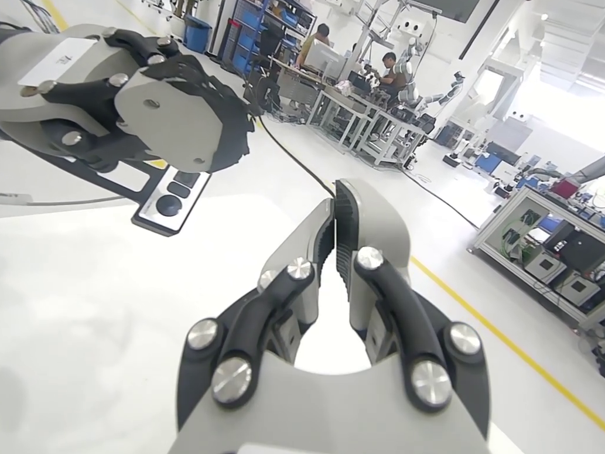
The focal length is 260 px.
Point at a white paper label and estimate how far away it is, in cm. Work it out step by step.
Position in the image: (67, 54)
Edges: (31, 86), (83, 38)
Apparent size = √((83 − 31)² + (86 − 38)²) = 71 px
Actual size ≈ 3.7 cm
Depth = focal length × actual size ÷ apparent size = 260 × 3.7 ÷ 71 = 13.5 cm
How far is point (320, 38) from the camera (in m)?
4.363
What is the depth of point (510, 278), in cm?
283.5
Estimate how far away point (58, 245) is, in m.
0.375
